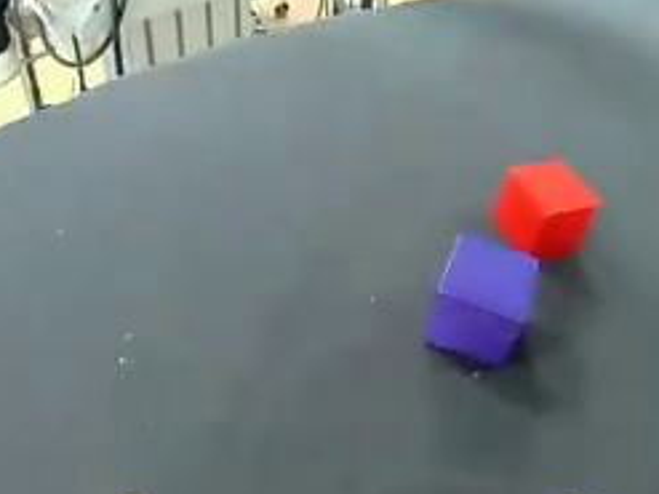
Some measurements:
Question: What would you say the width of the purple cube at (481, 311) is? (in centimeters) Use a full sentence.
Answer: To fit around the purple cube at (481, 311), the fingers should spread 3.0 cm.

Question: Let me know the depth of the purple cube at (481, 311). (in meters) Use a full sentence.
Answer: The purple cube at (481, 311) appears at a camera distance of 0.176 m.

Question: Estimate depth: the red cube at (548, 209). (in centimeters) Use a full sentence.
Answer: Relative to the camera, the red cube at (548, 209) sits at a depth of 20.9 cm.

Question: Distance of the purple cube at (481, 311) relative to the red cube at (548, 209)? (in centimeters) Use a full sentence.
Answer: In the real scene, the red cube at (548, 209) and the purple cube at (481, 311) are separated by 6.1 cm, point to point.

